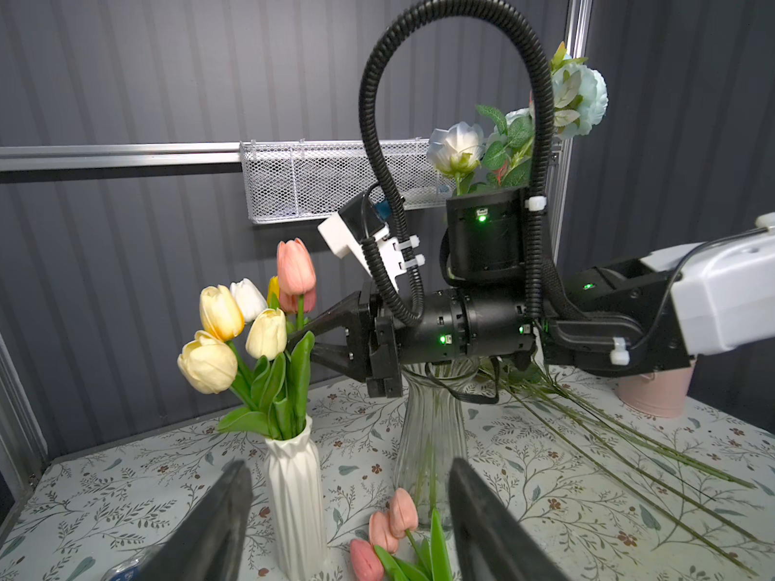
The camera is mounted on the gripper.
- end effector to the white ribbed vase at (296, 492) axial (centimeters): 15.1
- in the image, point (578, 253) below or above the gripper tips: above
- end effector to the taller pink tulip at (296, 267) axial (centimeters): 21.2
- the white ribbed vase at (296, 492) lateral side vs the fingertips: left
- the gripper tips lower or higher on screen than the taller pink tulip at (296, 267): lower
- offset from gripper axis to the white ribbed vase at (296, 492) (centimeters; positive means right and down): [-5.1, 24.0]
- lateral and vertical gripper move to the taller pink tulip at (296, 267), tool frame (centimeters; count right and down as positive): [-4.5, 2.9]
